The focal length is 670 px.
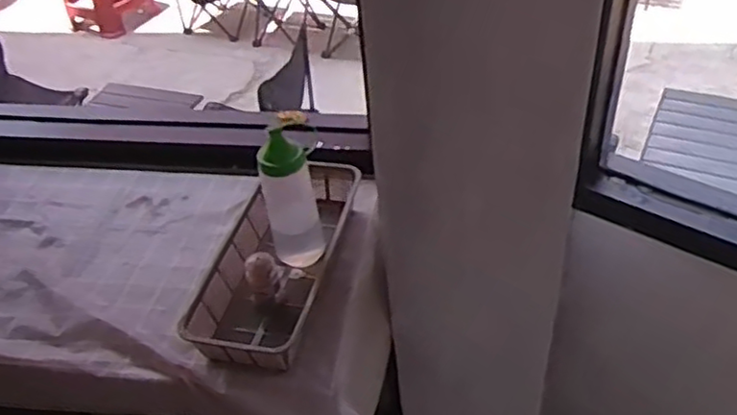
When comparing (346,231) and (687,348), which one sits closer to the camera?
(346,231)

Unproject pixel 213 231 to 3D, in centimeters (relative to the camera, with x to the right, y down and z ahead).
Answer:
(-23.9, 3.8, 103.7)

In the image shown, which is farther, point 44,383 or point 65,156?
point 65,156

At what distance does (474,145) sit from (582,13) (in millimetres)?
201

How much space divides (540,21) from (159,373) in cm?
61.3

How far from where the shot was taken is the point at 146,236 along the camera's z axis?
1.04 m

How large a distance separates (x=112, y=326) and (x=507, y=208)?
53.7 cm

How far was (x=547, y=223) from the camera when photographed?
2.668 feet

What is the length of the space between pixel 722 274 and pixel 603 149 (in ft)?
1.07

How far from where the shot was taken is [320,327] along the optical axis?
855 mm

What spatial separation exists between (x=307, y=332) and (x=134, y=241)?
353mm

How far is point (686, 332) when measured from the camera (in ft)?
3.72

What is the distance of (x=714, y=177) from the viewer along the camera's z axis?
145.4 centimetres

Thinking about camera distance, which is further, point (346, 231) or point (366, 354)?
point (346, 231)

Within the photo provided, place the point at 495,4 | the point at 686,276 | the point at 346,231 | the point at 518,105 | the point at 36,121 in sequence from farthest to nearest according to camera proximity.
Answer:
the point at 36,121, the point at 686,276, the point at 346,231, the point at 518,105, the point at 495,4

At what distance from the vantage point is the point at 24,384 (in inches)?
35.40

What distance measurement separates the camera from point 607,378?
120.3cm

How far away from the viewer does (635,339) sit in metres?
1.18

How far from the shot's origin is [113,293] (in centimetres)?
95.5

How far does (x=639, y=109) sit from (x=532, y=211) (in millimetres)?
1824

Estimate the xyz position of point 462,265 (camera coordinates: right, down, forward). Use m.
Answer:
(0.127, 0.079, 0.911)

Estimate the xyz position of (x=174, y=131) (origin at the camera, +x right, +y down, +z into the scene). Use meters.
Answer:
(-0.348, -0.137, 1.205)

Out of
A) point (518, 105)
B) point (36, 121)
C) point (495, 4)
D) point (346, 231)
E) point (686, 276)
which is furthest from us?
point (36, 121)
